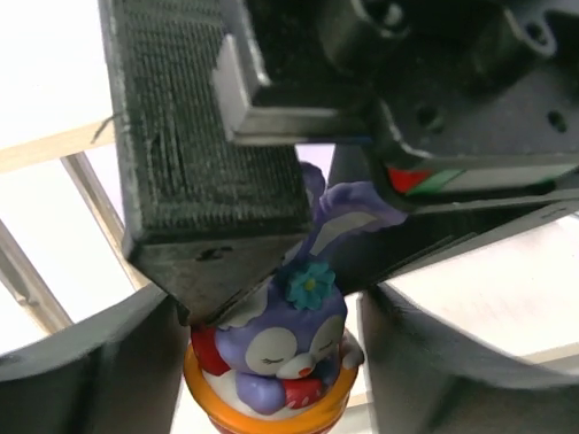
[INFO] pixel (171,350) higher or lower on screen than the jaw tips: lower
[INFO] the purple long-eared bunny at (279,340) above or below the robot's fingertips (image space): below
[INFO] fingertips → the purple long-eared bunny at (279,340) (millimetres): 42
